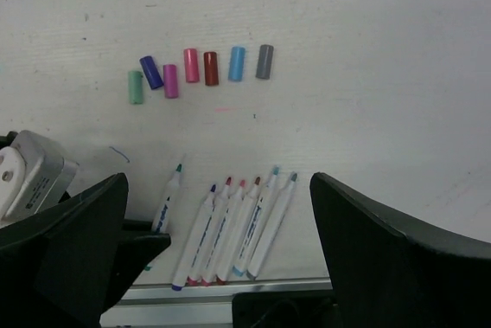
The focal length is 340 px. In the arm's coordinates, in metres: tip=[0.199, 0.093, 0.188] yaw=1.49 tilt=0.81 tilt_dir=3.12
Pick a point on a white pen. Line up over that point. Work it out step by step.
White pen: pixel (286, 193)
Going straight down, the gripper lands at: (232, 131)
Gap right in the picture ~ 0.051 m
Gap up in the picture ~ -0.058 m
Picture right, in the arm's axes = (cos(yaw), sin(yaw)) = (cos(1.49), sin(1.49)) = (0.081, 0.997)
Picture up, in the arm's axes = (-sin(yaw), cos(yaw)) = (-0.997, 0.081)
Move = gap right * picture right + gap up * picture up = 0.051 * (0.081, 0.997) + (-0.058) * (-0.997, 0.081) = (0.062, 0.046) m
Target = tip + move = (0.199, 0.093) + (0.062, 0.046) = (0.261, 0.139) m
Distance to move = sqrt(0.062**2 + 0.046**2) = 0.077 m
Lined up to begin with (within 0.02 m)? 0.077 >= 0.02, so no
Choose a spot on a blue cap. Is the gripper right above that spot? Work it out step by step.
Blue cap: pixel (148, 63)
Going straight down, the gripper lands at: (232, 131)
Gap right in the picture ~ -0.077 m
Gap up in the picture ~ 0.063 m
Picture right, in the arm's axes = (cos(yaw), sin(yaw)) = (cos(1.49), sin(1.49)) = (0.081, 0.997)
Picture up, in the arm's axes = (-sin(yaw), cos(yaw)) = (-0.997, 0.081)
Move = gap right * picture right + gap up * picture up = -0.077 * (0.081, 0.997) + 0.063 * (-0.997, 0.081) = (-0.069, -0.072) m
Target = tip + move = (0.199, 0.093) + (-0.069, -0.072) = (0.130, 0.021) m
Distance to move = sqrt((-0.069)**2 + (-0.072)**2) = 0.100 m
Lined up (within 0.02 m)? 0.100 >= 0.02, so no
